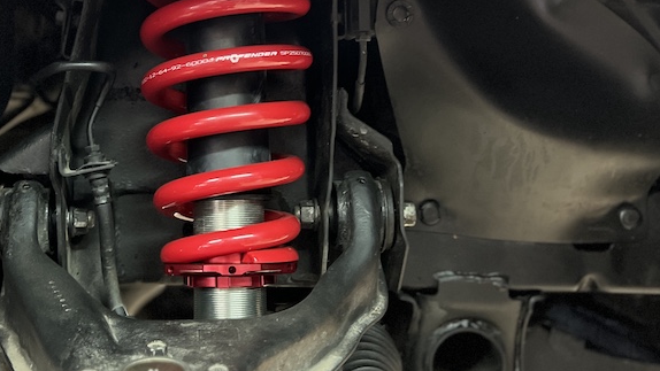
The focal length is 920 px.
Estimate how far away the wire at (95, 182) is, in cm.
68.0
